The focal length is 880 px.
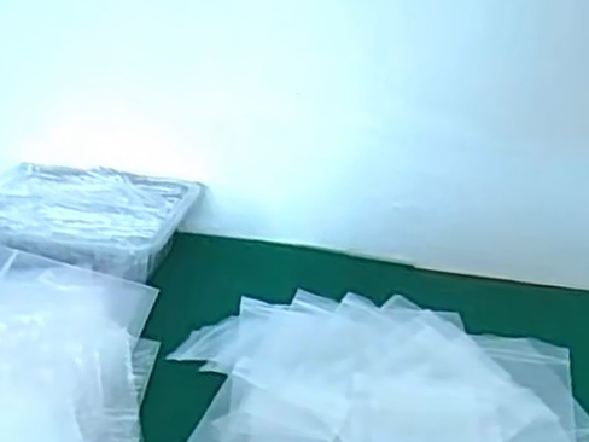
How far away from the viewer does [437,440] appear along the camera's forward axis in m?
0.56

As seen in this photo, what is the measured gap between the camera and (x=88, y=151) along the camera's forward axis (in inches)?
37.55

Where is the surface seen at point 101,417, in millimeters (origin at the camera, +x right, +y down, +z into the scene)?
(-112, 114, 514)

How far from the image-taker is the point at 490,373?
60.4 cm

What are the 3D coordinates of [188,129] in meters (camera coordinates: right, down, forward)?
(-0.111, -0.096, 0.931)

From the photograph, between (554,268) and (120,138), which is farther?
(120,138)

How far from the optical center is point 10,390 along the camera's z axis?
1.621ft

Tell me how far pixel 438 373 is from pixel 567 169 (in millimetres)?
268

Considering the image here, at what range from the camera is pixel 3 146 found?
960 mm

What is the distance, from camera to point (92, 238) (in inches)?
26.90

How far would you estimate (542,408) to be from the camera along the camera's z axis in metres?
0.58

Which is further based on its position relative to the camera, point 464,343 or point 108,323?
point 464,343

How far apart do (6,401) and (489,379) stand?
0.31m

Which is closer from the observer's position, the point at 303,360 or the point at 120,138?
the point at 303,360

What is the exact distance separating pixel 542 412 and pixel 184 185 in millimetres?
348

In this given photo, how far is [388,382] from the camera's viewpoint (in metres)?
0.59

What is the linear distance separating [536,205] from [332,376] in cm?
28.8

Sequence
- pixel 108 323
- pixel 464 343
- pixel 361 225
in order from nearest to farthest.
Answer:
pixel 108 323 < pixel 464 343 < pixel 361 225

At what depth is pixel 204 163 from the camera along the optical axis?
2.987ft

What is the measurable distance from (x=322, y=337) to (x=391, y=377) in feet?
0.18

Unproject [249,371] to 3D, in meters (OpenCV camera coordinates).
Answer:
(-0.030, 0.099, 0.582)

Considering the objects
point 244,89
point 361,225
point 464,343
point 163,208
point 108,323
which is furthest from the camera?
point 244,89

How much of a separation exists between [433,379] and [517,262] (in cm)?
21.2
